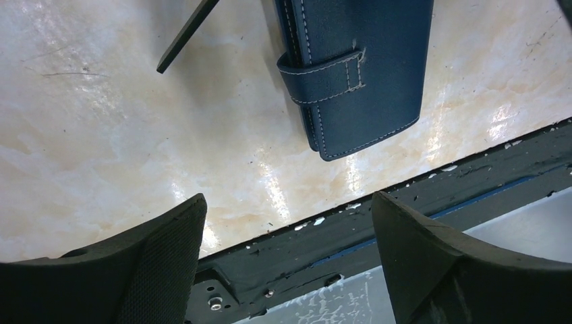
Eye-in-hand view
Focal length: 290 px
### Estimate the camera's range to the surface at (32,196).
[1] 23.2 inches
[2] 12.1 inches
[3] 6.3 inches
[3] 6.3 inches

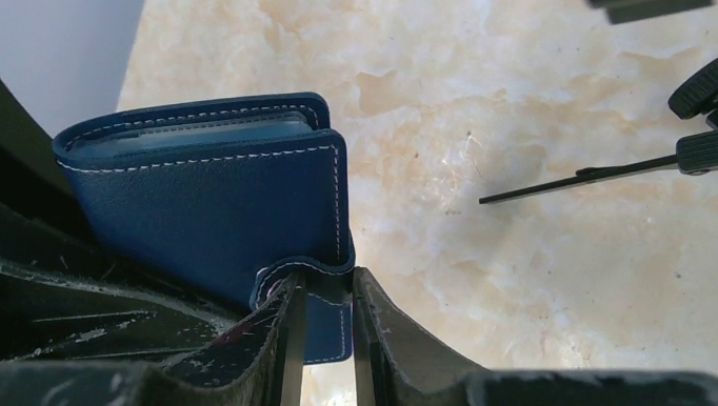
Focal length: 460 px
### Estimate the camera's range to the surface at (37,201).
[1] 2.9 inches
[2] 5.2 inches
[2] 5.2 inches

